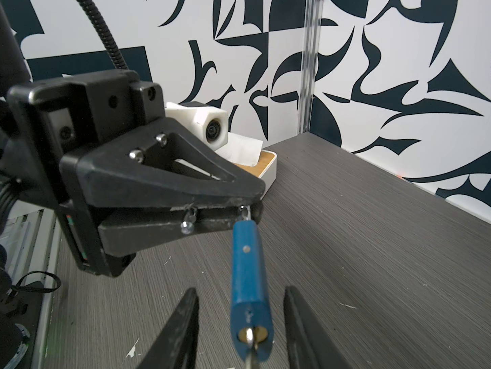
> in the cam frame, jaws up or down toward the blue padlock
Up
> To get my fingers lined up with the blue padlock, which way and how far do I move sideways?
Right by 3 mm
